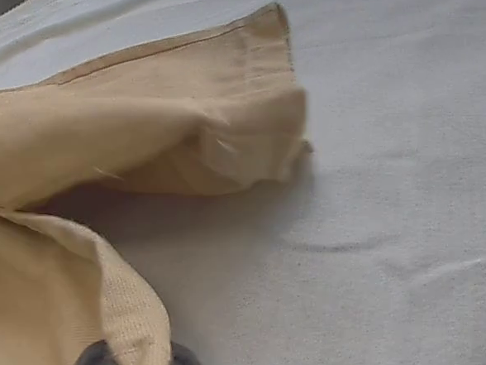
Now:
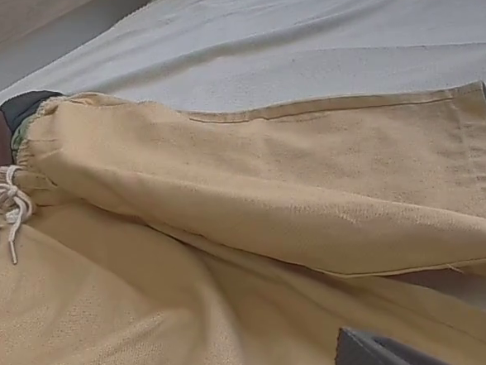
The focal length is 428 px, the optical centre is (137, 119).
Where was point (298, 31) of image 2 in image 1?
[126, 5]
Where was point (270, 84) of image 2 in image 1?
[79, 53]
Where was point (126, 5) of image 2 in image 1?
out of view
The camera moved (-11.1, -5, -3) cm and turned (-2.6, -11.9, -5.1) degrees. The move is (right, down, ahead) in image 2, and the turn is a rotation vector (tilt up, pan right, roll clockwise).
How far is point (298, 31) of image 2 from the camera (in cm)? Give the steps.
Same point in image 1: (126, 5)
Lens distortion: too large to triangulate
Estimated depth ~ 57.3 cm
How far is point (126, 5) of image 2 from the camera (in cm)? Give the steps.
Same point in image 1: out of view, so can't triangulate
Estimated depth ~ 139.3 cm
